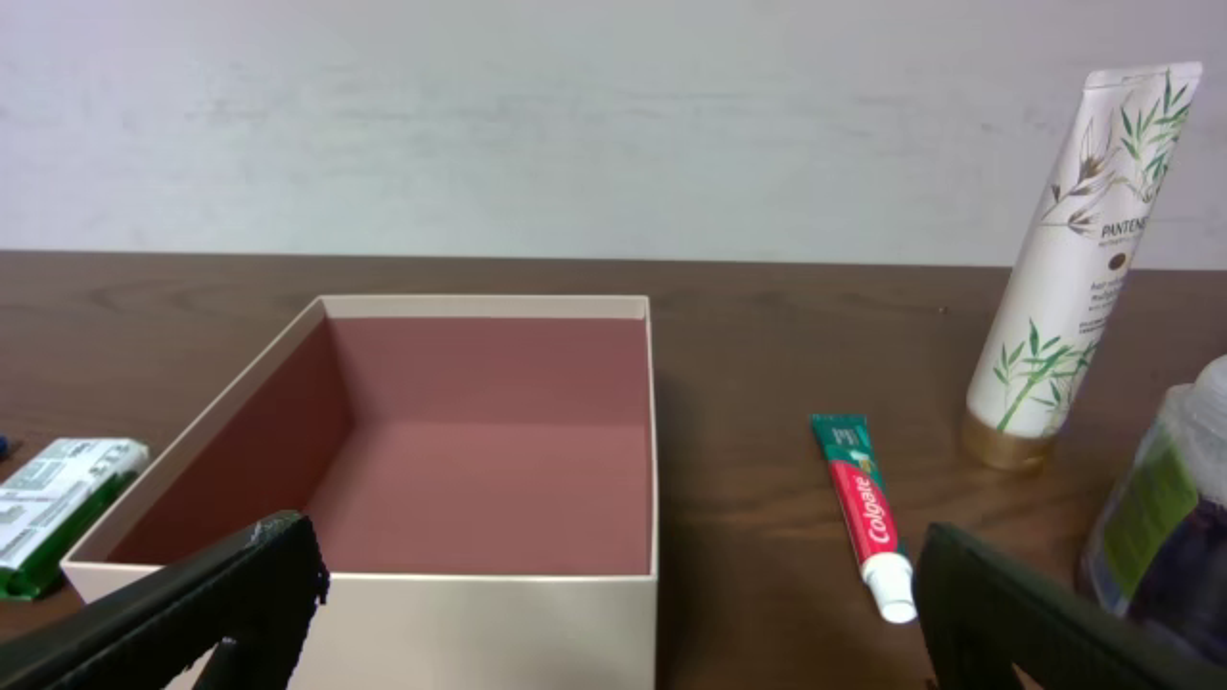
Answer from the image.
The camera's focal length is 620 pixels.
the white lotion tube seen at (1109, 171) grip opening: 4.9 cm
true length of the white lotion tube seen at (1109, 171): 20.9 cm
